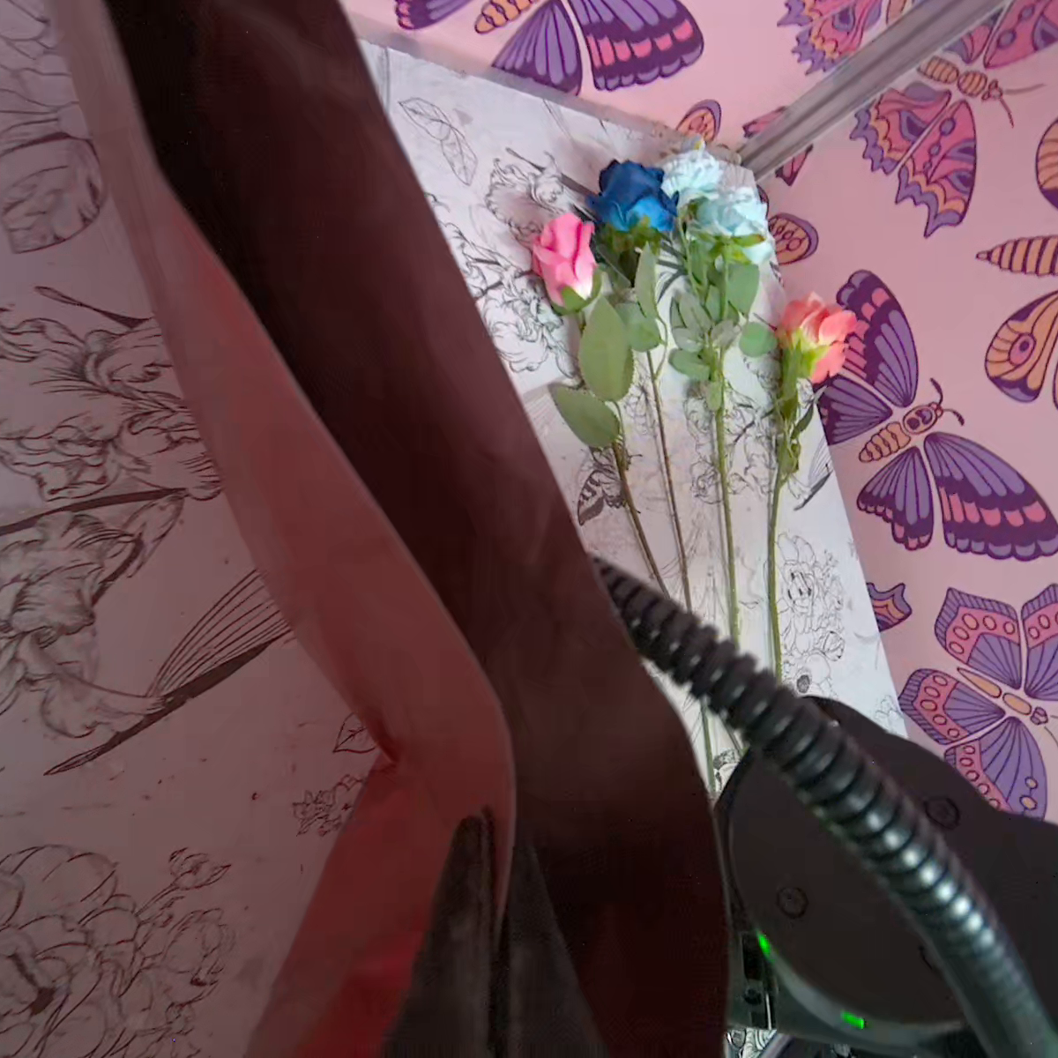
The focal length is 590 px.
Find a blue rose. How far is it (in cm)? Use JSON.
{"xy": [631, 200], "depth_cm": 46.0}
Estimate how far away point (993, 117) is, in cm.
55.7
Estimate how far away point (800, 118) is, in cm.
66.4
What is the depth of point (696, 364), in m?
0.532
